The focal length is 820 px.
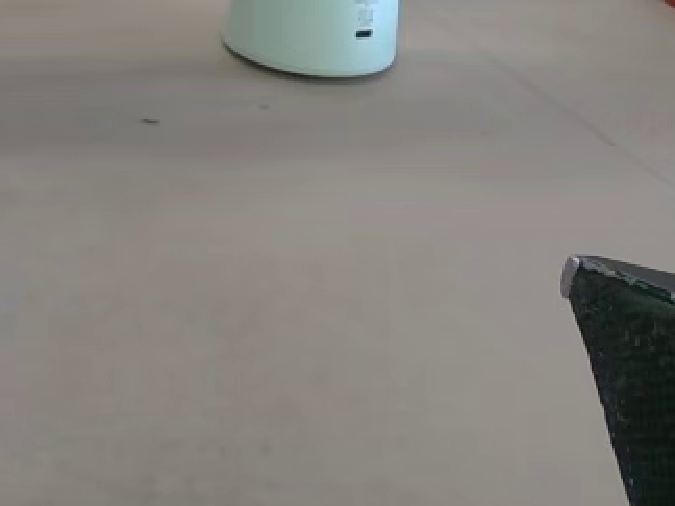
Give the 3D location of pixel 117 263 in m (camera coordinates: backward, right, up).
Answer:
(-0.221, -0.062, -0.003)

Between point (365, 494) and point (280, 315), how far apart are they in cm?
5.7

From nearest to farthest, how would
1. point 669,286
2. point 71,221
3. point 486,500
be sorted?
point 669,286 < point 486,500 < point 71,221

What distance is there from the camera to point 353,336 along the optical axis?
0.707 feet

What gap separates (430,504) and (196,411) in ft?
0.179

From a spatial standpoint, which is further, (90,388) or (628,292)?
(90,388)

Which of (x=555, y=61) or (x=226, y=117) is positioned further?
(x=555, y=61)

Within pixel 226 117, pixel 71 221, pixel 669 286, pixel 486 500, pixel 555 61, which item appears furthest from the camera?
pixel 555 61

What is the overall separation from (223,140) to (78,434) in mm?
140

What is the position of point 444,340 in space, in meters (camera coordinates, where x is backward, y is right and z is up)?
(-0.221, 0.027, -0.023)

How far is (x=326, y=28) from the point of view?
0.330 meters

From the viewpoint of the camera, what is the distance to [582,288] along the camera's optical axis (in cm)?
10.7

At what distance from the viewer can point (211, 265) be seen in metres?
0.228

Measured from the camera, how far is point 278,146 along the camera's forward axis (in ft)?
0.946

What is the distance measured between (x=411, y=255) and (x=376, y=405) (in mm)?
63

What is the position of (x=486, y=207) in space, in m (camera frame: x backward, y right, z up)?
(-0.280, 0.048, 0.015)

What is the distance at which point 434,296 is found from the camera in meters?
0.235

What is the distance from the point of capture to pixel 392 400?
0.656 ft

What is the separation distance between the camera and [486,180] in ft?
0.973

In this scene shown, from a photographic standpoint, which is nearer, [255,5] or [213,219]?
[213,219]

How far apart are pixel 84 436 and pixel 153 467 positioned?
1.7cm

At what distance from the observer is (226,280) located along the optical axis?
0.224m

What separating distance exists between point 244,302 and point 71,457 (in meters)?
0.067
